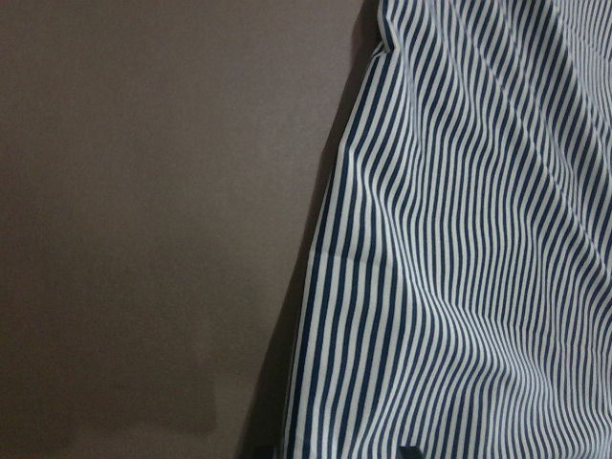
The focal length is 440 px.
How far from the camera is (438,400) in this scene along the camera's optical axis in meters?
0.227

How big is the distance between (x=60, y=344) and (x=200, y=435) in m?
0.061

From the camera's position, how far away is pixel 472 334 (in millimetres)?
239

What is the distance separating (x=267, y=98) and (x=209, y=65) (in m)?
0.029

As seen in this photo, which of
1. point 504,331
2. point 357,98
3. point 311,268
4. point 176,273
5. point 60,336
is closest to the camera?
point 60,336

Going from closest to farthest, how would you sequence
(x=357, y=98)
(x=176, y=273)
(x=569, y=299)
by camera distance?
(x=176, y=273), (x=357, y=98), (x=569, y=299)

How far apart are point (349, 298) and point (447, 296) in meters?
0.070

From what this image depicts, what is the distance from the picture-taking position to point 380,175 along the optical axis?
22.8 cm

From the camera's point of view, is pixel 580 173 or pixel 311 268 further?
pixel 580 173

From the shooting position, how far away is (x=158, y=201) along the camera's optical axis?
0.569ft

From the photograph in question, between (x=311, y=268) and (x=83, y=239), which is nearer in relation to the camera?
(x=83, y=239)

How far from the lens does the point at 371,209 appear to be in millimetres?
215

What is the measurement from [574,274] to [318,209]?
0.201m

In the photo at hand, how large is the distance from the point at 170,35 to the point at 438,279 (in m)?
0.176

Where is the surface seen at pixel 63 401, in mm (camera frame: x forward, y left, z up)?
(149, 82, -57)

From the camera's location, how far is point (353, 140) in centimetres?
22.2

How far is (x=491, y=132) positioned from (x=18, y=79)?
24.9 cm

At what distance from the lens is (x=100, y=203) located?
16.3 centimetres

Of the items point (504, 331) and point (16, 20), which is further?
point (504, 331)

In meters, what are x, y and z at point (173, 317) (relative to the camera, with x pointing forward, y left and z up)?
(0.171, 0.051, -0.033)

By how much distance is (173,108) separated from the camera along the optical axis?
181 mm

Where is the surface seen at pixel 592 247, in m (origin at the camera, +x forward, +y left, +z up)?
(0.310, -0.200, -0.011)

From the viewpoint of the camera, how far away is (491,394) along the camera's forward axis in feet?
0.796
